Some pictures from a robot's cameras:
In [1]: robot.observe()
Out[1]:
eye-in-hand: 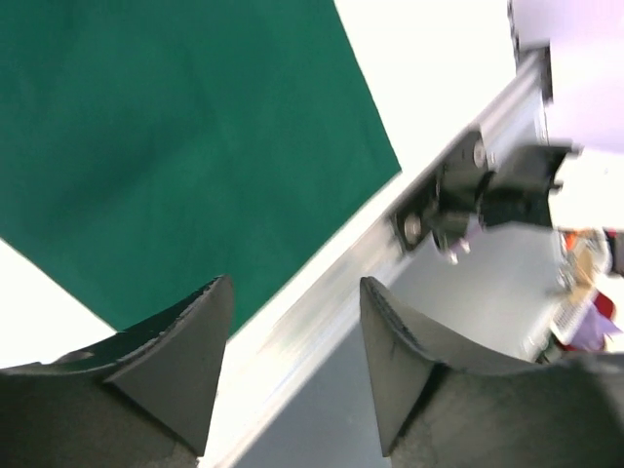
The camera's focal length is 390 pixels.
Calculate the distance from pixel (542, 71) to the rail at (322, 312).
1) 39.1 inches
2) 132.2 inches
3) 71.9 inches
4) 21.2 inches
4
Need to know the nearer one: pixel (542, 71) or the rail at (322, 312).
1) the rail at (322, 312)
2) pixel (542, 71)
1
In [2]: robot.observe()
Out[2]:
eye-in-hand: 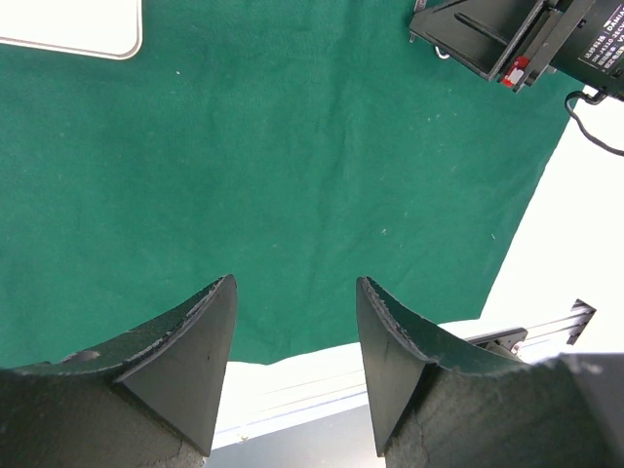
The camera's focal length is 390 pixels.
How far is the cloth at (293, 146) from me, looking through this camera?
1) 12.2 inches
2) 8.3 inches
1
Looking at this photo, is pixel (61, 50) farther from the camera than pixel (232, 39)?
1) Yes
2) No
2
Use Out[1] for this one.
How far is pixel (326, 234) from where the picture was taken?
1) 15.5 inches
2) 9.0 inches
1
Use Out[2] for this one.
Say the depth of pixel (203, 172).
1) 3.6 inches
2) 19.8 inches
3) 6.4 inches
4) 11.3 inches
4
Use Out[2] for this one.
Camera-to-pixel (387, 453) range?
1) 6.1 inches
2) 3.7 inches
2
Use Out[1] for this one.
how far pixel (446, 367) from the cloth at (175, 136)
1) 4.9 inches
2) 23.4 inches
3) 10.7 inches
3
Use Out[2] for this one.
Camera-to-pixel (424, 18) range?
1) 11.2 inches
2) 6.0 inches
1
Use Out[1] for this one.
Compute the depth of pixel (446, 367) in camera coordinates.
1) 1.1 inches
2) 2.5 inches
2
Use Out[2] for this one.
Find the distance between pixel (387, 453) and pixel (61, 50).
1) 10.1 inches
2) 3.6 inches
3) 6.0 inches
1
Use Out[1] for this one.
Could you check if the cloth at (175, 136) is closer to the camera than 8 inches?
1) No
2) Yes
1
